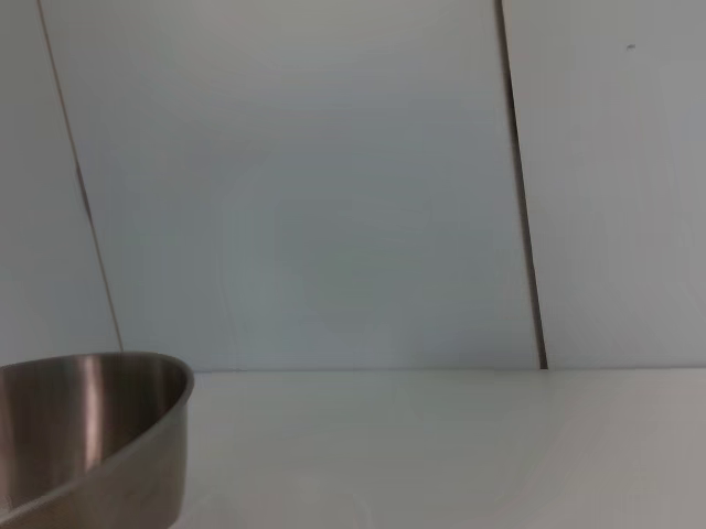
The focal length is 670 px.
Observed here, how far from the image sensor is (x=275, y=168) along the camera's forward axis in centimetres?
52.0

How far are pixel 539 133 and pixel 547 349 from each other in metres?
0.149

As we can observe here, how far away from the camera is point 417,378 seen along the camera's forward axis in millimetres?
498

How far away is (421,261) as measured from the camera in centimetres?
48.9

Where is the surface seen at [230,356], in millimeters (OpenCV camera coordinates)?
(-115, 80, 590)

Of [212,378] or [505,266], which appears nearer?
[505,266]

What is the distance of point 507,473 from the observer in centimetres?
34.0

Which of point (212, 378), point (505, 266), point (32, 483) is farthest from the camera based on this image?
point (212, 378)

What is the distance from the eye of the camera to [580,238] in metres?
0.438

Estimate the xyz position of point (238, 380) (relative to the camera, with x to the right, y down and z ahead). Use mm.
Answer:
(-102, 97, 563)

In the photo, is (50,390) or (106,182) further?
(106,182)

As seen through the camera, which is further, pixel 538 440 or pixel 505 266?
pixel 505 266

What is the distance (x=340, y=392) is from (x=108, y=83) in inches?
12.84

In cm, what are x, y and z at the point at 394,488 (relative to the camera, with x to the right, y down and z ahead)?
(1.7, 11.4, 34.3)

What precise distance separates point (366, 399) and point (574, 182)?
203mm

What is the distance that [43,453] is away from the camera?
343mm

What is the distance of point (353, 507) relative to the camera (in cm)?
33.3

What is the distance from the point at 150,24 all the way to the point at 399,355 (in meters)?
0.328

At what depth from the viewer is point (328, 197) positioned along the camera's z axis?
0.507m

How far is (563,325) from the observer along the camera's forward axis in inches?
18.06

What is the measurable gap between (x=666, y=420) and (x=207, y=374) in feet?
1.259

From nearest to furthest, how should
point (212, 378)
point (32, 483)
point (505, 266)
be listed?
point (32, 483) → point (505, 266) → point (212, 378)

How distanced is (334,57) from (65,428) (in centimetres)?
29.6
